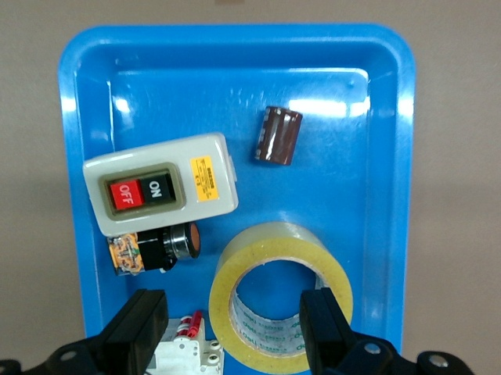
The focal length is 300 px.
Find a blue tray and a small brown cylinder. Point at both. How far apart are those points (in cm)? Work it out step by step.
Blue tray: at (376, 156), depth: about 25.3 cm
Small brown cylinder: at (278, 135), depth: about 23.3 cm
Gap in the image plane: about 8.5 cm
Depth gap = 25.3 - 23.3 = 2.0 cm
Total distance = sqrt(gap in the image plane^2 + depth gap^2) = sqrt(8.5^2 + 2.0^2) = 8.7 cm
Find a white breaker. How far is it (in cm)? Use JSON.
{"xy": [185, 351], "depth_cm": 24.6}
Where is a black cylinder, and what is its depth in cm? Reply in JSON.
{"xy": [168, 244], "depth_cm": 23.6}
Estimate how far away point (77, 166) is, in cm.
22.5
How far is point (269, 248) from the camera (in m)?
0.223
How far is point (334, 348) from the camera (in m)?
0.105
